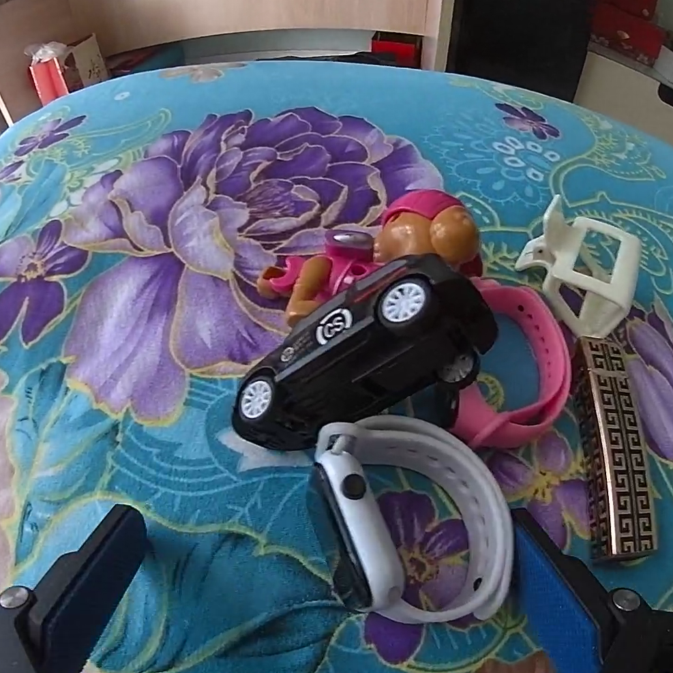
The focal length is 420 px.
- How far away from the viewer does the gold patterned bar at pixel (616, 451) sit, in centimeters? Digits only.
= 10.9
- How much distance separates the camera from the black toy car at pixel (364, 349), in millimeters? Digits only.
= 95
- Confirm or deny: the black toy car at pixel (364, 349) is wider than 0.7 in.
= Yep.
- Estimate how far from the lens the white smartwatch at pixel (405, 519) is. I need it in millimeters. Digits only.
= 114
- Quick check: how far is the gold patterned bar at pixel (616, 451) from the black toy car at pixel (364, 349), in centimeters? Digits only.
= 9.2
